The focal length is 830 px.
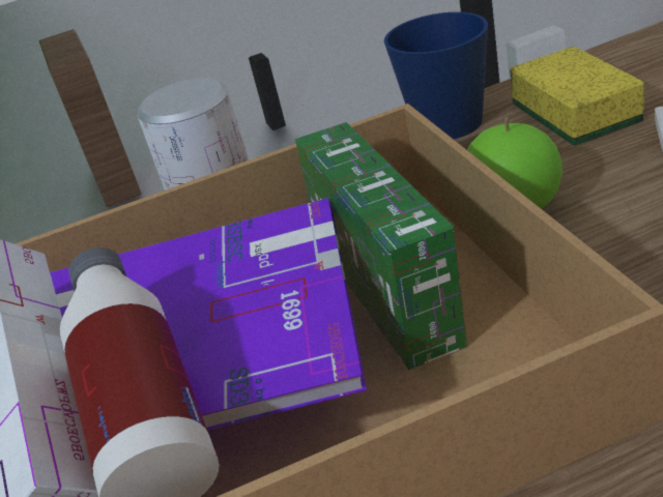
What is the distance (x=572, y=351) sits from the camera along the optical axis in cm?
38.9

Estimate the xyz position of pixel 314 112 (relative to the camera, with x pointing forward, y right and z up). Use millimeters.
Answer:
(2628, -54, 431)

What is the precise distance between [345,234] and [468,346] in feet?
0.350

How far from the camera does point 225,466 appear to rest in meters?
0.472

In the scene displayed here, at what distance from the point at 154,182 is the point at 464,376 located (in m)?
2.068

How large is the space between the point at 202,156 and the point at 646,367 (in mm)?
369

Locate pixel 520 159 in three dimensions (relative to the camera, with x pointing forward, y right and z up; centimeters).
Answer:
(57.5, 13.1, 6.1)

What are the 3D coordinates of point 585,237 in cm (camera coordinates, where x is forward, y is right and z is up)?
(58.2, 17.8, 0.8)

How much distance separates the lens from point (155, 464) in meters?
0.365

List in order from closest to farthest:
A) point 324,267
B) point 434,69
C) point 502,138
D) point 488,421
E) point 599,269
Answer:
point 488,421 < point 599,269 < point 324,267 < point 502,138 < point 434,69

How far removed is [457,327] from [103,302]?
8.19 inches

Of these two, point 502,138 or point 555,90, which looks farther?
point 555,90

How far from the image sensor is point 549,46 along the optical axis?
1851mm

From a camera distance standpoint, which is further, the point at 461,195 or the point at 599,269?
the point at 461,195

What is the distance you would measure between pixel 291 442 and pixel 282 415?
2.3 centimetres

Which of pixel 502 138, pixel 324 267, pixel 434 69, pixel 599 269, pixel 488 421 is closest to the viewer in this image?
pixel 488 421

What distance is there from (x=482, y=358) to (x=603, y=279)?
0.317ft

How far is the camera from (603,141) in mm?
683

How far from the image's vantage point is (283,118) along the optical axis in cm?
256.8

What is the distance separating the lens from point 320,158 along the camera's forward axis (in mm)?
557

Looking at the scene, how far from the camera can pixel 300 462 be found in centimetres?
36.8

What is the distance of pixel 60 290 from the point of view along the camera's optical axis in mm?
540
